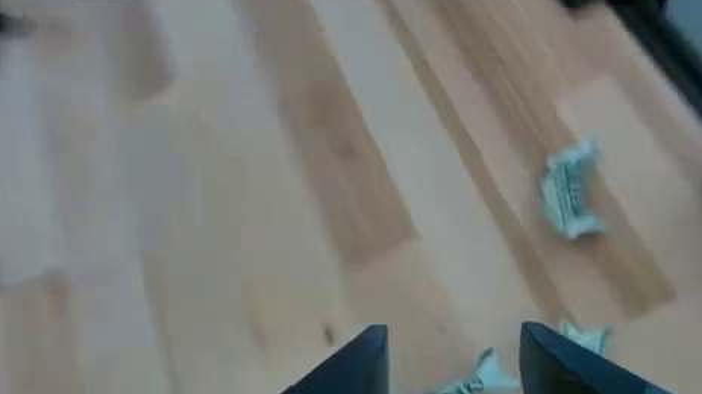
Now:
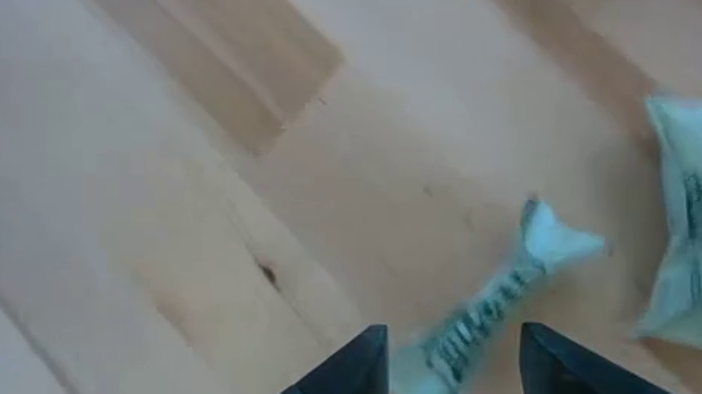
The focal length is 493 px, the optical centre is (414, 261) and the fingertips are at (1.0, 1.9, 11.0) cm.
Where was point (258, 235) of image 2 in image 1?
[335, 313]
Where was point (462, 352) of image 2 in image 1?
out of view
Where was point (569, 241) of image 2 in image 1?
[500, 378]
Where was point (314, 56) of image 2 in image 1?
[404, 228]
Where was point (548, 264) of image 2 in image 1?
[485, 385]
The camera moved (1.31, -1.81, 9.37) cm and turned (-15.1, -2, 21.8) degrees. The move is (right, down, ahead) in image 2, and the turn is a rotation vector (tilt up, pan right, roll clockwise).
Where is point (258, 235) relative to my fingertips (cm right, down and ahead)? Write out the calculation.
Same point in image 1: (335, 313)
Lens distortion: small
Corrected for the turn = (335, 313) rotated by (15.1, 2, -21.8) degrees = (353, 208)
Disparity in x = 353 - 258 = 95 px
Pixels from centre = 353 - 414 = -61 px
Depth = (focal length * move right - pixels from centre * move ahead) / disparity = (493 * 1.31 - (-61) * 9.37) / 95 = (645.83 - (-571.57)) / 95 = 1217.4 / 95 = 12.8 cm
Right of the camera = (x - centre x) * depth / focal length = (258 - 414) * 12.8 / 493 = -4.1 cm
Down from the camera = (y - centre y) * depth / focal length = (235 - 261) * 12.8 / 493 = -0.7 cm
From the fingertips = (right, down, depth) - fingertips = (-4.1, -0.7, 12.8) - (1.0, 1.9, 11.0) = (-5.1, -2.6, 1.8) cm
Between the fingers? no
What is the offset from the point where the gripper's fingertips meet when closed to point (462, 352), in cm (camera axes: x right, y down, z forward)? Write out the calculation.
Same point in image 1: out of view, so can't triangulate
Depth: about 11.2 cm
Right of the camera = (x - centre x) * depth / focal length = (462 - 414) * 11.2 / 493 = 1.1 cm
Down from the camera = (y - centre y) * depth / focal length = (352 - 261) * 11.2 / 493 = 2.1 cm
From the fingertips = (right, down, depth) - fingertips = (1.1, 2.1, 11.2) - (1.0, 1.9, 11.0) = (0.1, 0.2, 0.2) cm
Between the fingers? yes
